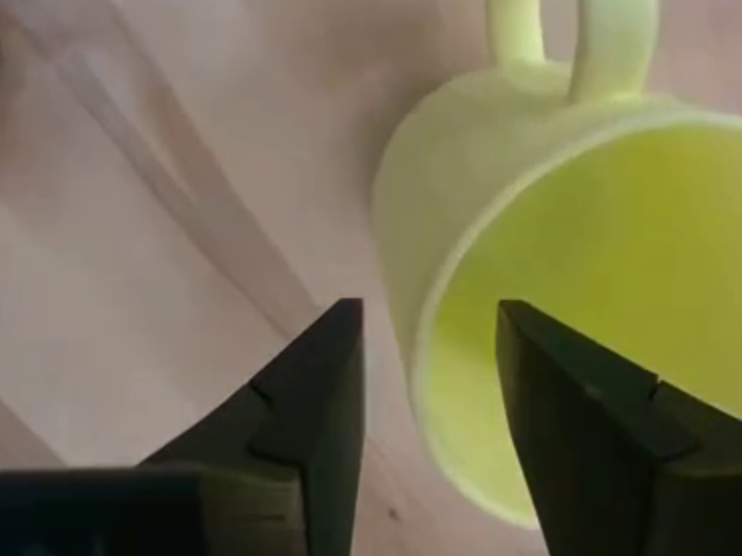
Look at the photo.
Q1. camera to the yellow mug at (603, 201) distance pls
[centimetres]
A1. Approx. 17.5 centimetres

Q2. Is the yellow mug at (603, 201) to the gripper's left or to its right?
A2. Right

